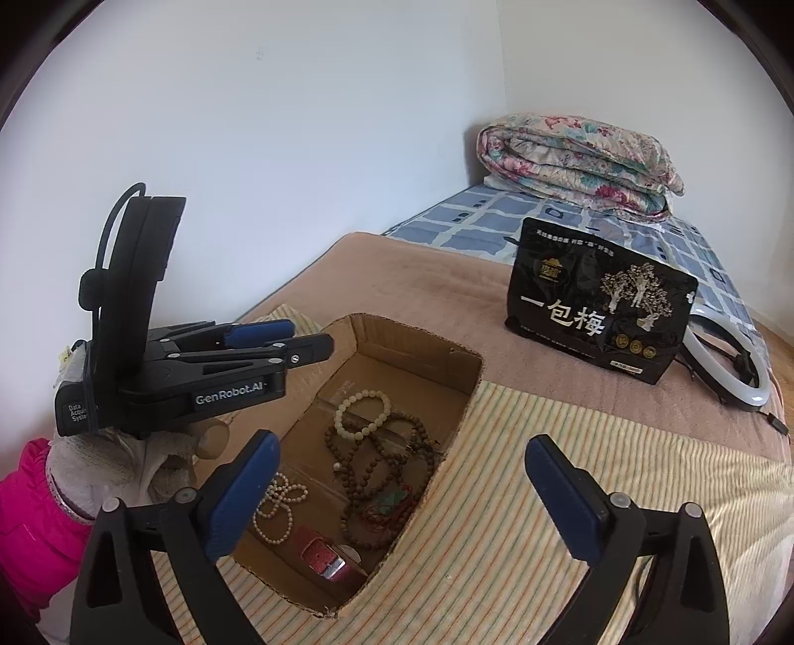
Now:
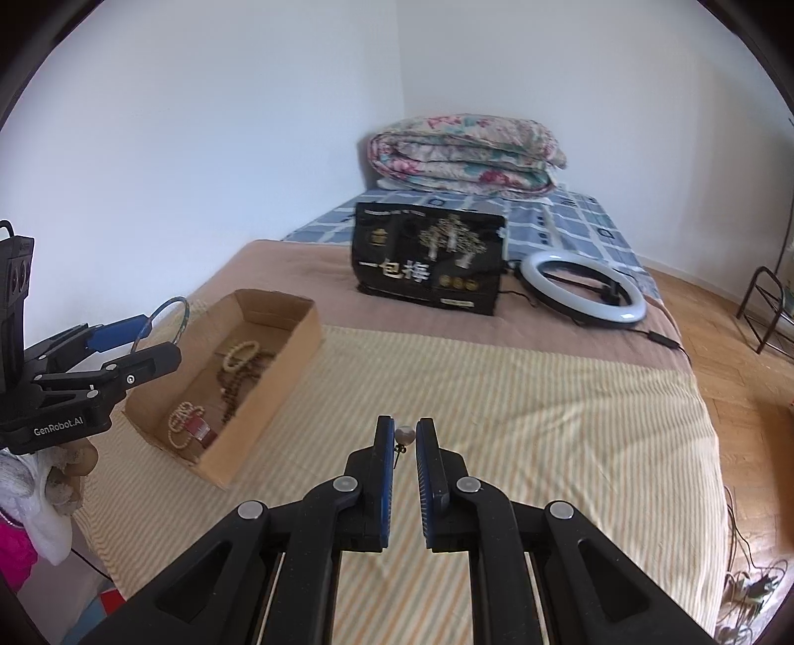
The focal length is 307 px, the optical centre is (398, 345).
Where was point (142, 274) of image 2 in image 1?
[209, 265]
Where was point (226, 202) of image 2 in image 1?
[323, 182]
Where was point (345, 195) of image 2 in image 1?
[450, 189]
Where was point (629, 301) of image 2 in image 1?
[757, 378]
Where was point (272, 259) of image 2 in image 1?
[380, 261]
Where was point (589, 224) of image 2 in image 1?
[701, 261]
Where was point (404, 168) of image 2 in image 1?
[516, 168]
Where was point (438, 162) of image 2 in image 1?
[554, 167]
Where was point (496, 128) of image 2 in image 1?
[618, 139]
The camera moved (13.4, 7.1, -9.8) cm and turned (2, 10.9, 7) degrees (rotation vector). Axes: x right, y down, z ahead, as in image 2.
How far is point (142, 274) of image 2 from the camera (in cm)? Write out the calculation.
In image 1: (209, 265)
Lens distortion: too large to triangulate
Estimated depth ~ 44.0 cm
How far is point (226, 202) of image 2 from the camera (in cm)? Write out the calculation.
In image 1: (323, 182)
Lens distortion: too large to triangulate
Estimated depth ~ 59.2 cm
